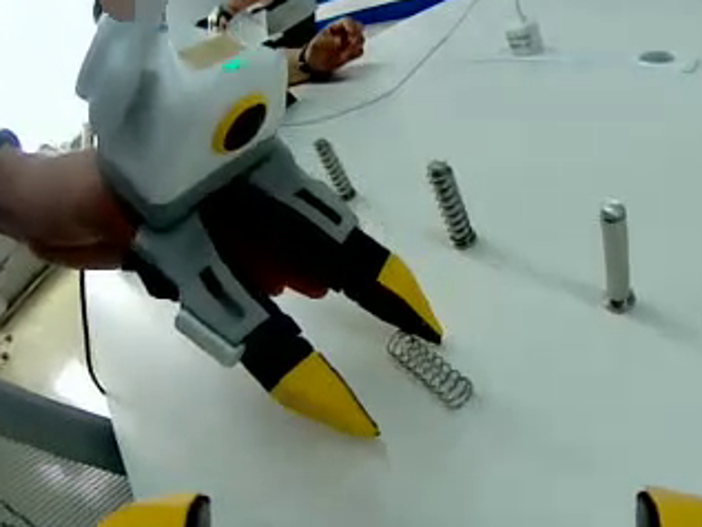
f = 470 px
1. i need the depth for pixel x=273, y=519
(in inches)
About 7.7 inches.
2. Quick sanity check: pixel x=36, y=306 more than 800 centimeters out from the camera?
no
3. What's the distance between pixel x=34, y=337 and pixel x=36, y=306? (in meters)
About 0.632 meters.
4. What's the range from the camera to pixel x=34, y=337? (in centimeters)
Around 285.7 centimeters.
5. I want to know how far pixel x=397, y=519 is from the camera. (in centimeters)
I'd estimate 17.1 centimeters.
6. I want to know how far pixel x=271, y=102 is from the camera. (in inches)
About 6.8 inches.
